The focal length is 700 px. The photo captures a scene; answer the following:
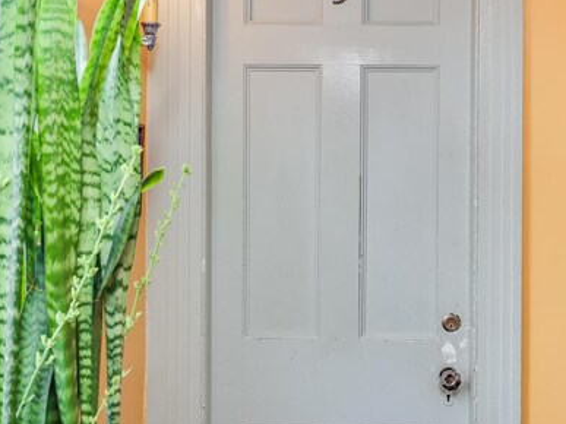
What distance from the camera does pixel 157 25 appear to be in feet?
5.87

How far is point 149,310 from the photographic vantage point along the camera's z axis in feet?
6.34

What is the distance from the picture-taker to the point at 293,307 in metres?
1.98

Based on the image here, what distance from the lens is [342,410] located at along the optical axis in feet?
6.45

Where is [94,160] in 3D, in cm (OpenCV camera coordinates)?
(-26, -7, 98)

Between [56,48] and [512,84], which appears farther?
[512,84]

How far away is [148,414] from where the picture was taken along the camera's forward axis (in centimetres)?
195

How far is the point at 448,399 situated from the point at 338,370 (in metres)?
0.31

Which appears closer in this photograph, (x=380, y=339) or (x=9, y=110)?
(x=9, y=110)

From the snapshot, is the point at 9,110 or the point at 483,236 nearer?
the point at 9,110

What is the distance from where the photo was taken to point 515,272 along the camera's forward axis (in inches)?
71.4

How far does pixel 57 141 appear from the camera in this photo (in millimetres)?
891

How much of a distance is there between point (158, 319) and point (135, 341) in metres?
0.09

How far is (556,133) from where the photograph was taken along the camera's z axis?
5.92 ft

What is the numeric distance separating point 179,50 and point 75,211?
3.47ft

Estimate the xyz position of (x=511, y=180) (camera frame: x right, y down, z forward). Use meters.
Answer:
(0.60, -0.08, 1.81)

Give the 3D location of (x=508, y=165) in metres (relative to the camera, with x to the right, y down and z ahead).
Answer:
(0.59, -0.12, 1.81)

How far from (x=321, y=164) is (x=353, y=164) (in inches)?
3.5

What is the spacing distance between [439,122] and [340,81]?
30 centimetres

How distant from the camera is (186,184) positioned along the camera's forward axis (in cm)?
191

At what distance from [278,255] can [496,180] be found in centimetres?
63
